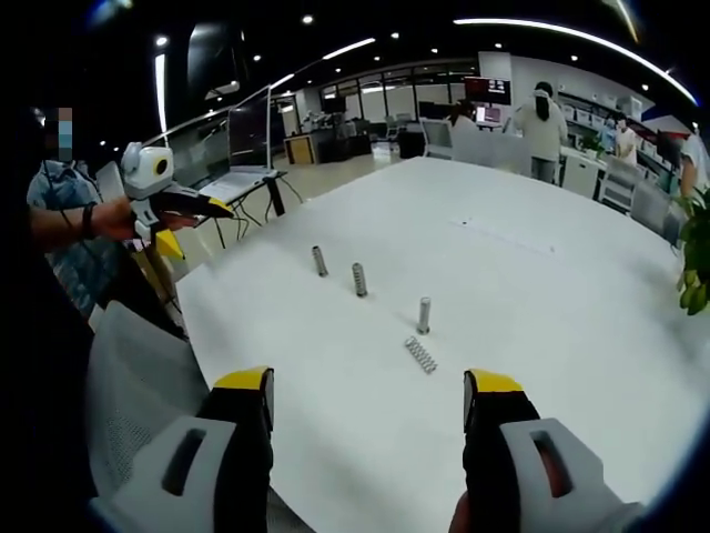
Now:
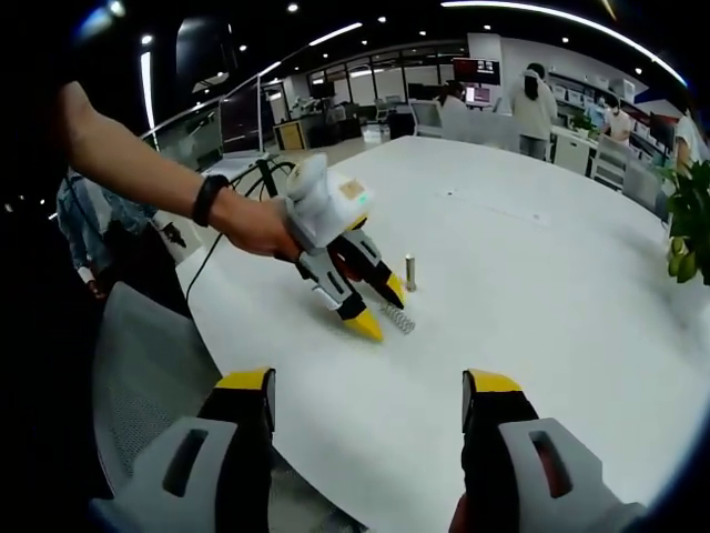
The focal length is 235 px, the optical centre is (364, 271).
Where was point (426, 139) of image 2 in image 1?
[436, 160]
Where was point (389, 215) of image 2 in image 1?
[400, 244]
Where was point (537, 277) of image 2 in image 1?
[551, 315]
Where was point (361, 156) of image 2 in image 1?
[371, 176]
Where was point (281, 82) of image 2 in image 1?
[293, 95]
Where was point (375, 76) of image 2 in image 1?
[386, 92]
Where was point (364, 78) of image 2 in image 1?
[375, 94]
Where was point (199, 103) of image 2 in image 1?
[211, 111]
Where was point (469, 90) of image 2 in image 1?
[480, 110]
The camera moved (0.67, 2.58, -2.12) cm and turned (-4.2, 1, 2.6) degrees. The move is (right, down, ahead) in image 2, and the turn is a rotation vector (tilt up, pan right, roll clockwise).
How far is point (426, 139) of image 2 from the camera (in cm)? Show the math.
In image 1: (436, 160)
Lens distortion: too large to triangulate
Estimated depth ≈ 99.5 cm
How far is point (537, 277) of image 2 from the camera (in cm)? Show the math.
In image 1: (551, 315)
Lens distortion: too large to triangulate
Estimated depth ≈ 29.7 cm
